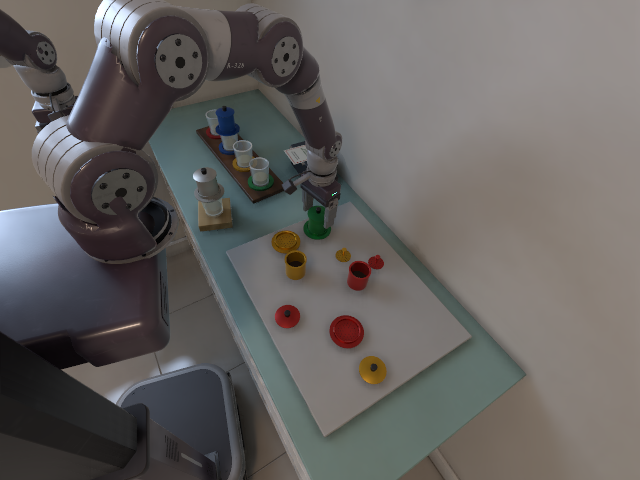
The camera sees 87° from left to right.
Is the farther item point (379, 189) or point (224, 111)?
point (224, 111)

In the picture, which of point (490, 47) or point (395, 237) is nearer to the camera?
point (490, 47)

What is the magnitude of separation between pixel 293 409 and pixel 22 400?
46.1 cm

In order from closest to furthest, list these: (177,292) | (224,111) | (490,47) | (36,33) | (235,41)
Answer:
(235,41) → (490,47) → (36,33) → (224,111) → (177,292)

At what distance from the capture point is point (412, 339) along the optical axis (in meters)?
0.768

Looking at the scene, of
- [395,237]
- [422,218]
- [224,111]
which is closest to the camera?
[422,218]

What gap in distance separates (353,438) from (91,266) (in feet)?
1.770

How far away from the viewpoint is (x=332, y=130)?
2.235ft

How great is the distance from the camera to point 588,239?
533mm

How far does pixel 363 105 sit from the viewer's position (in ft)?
2.930

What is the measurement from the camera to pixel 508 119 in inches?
22.49

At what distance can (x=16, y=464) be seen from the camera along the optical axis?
37.9 centimetres

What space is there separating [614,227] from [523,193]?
14.0 cm

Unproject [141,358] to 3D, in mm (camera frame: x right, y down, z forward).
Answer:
(-799, 531, 1524)

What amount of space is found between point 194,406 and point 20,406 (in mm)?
984

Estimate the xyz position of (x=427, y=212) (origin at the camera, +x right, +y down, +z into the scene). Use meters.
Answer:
(0.264, -0.067, 0.834)

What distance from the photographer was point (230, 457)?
110.0 cm

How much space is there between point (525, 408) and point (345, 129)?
855mm

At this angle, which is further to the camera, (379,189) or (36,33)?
(379,189)

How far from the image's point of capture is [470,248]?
756mm

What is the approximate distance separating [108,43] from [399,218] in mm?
754

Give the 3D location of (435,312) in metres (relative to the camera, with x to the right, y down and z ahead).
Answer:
(0.276, 0.173, 0.814)

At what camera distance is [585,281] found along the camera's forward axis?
22.13 inches
